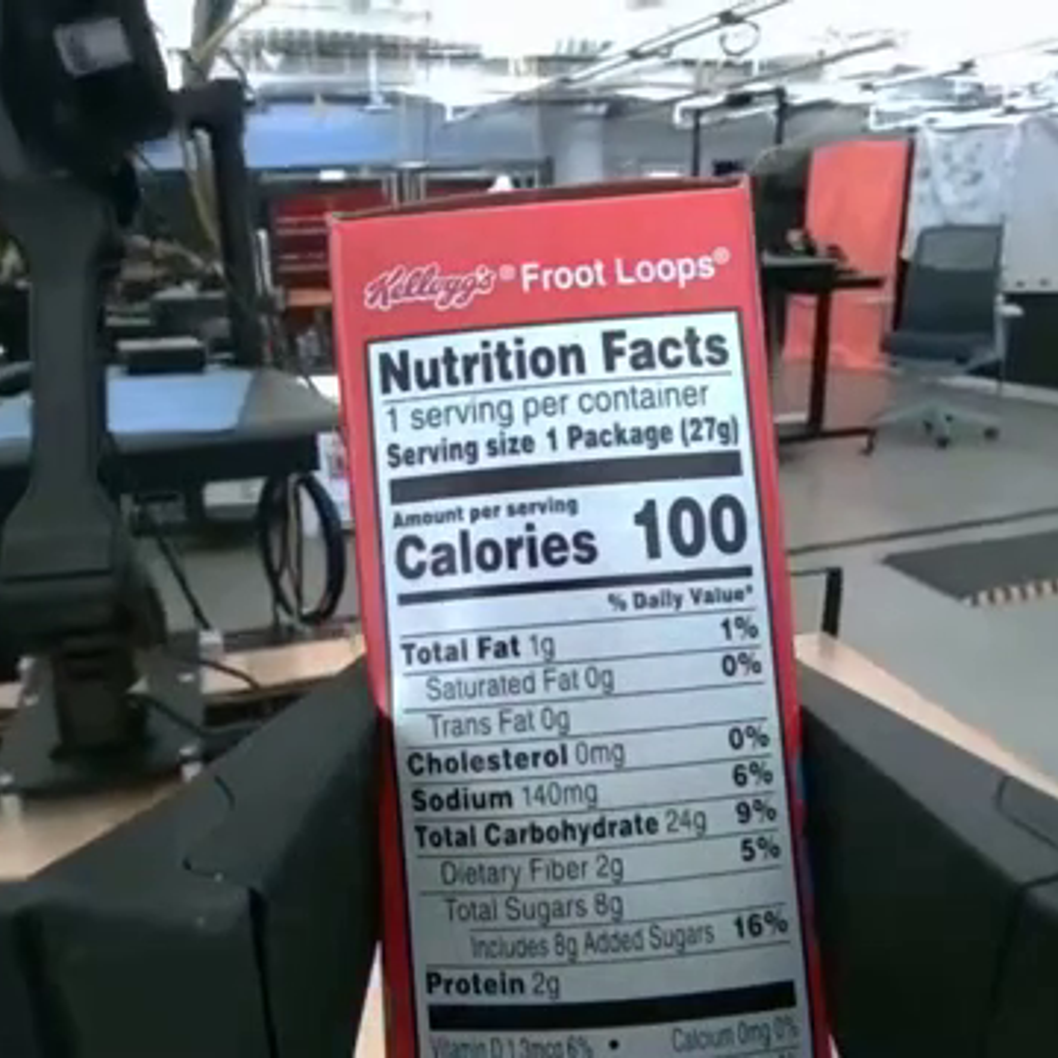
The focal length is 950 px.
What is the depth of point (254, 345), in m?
1.425
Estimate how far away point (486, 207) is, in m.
0.091
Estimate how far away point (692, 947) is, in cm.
8.6
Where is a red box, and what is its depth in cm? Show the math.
Position in the image: (548, 310)
Endpoints: (367, 646), (789, 614)
Apparent span = sqrt((789 - 367)**2 + (646 - 614)**2) = 423 px
Physical span ~ 3.9 cm
Distance from the camera = focal length * physical span / apparent span = 950 * 3.9 / 423 = 8.8 cm
